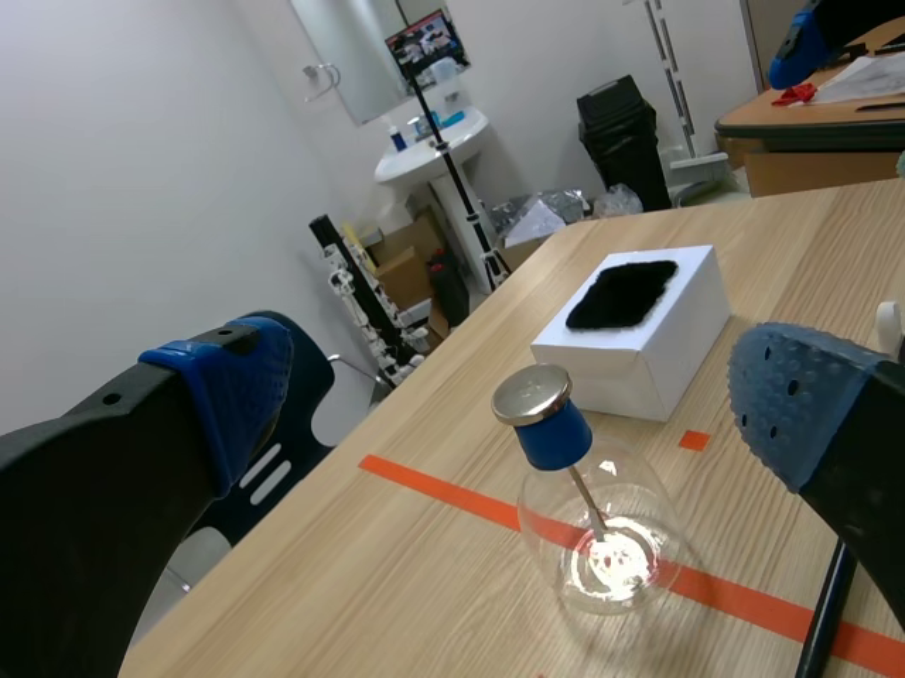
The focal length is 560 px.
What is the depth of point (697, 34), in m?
2.233
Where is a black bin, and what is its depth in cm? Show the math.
Position in the image: (617, 127)
Opposite edges: (588, 152), (657, 140)
Size in pixels = √((657 − 588)² + (152 − 140)²) = 70 px
Actual size ≈ 27.7 cm
Depth = focal length × actual size / size in pixels = 560 × 27.7 / 70 = 221.6 cm
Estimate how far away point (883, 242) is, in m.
0.520
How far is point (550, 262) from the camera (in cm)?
82.5
